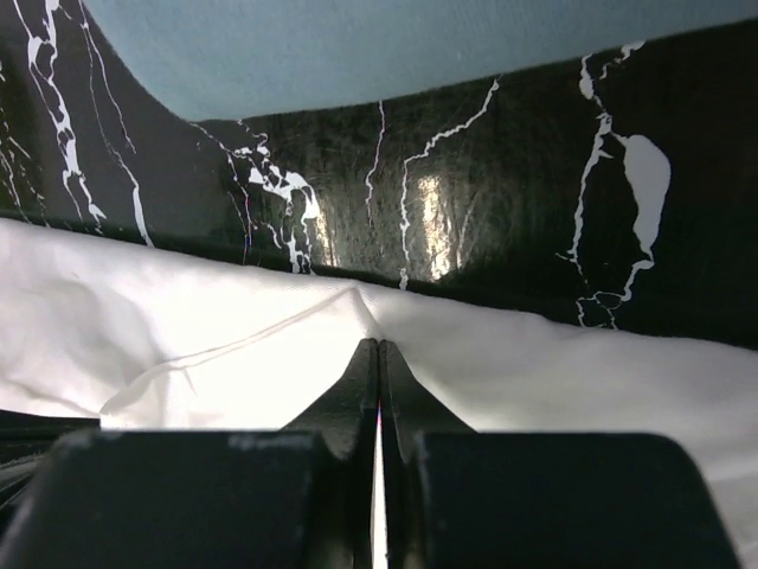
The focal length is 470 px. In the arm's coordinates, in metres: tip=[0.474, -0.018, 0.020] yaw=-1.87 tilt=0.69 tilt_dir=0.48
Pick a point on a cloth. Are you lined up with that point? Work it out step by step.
Cloth: pixel (219, 58)
Going straight down, the gripper lands at: (387, 341)
Offset right in the picture ≈ -0.005 m
Offset up in the picture ≈ 0.082 m
Picture right, in the arm's axes = (cos(yaw), sin(yaw)) = (cos(-1.87), sin(-1.87)) = (-0.295, -0.956)
Picture up, in the arm's axes = (-sin(yaw), cos(yaw)) = (0.956, -0.295)
Move = offset right * picture right + offset up * picture up = -0.005 * (-0.295, -0.956) + 0.082 * (0.956, -0.295) = (0.080, -0.019) m
New position = tip + move = (0.474, -0.018) + (0.080, -0.019) = (0.554, -0.037) m
Length of the move = sqrt(0.080^2 + (-0.019)^2) = 0.082 m
Lined up (within 0.02 m)? 0.082 >= 0.02, so no
